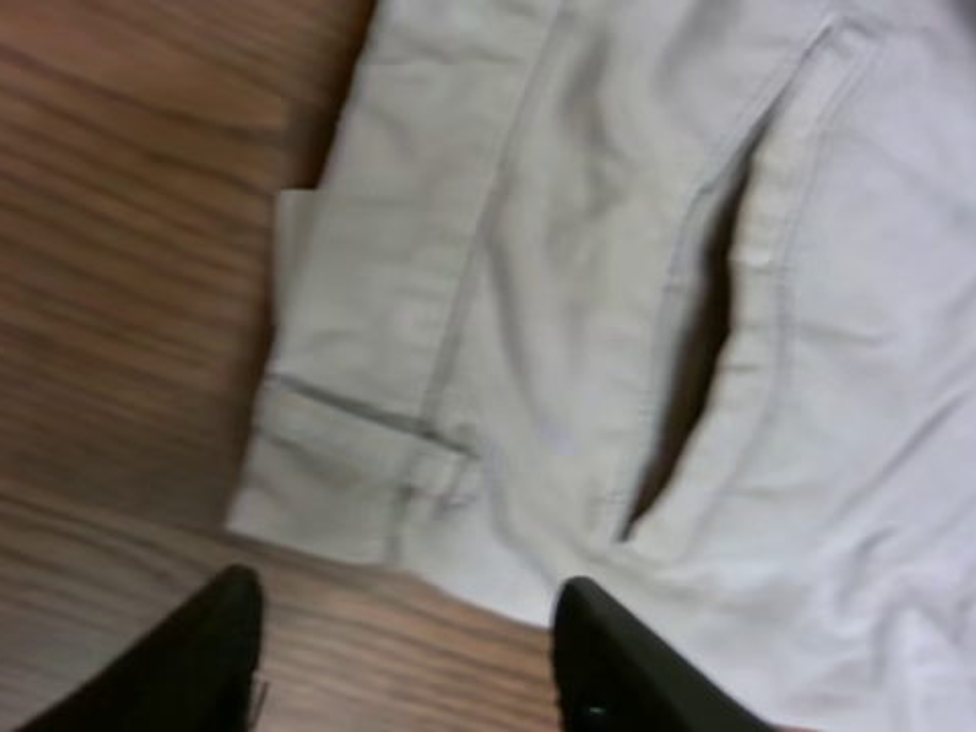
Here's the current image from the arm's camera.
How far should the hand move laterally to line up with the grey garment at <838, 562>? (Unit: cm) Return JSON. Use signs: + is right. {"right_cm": 12.6}
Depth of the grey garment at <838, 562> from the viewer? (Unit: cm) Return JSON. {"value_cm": 19.3}
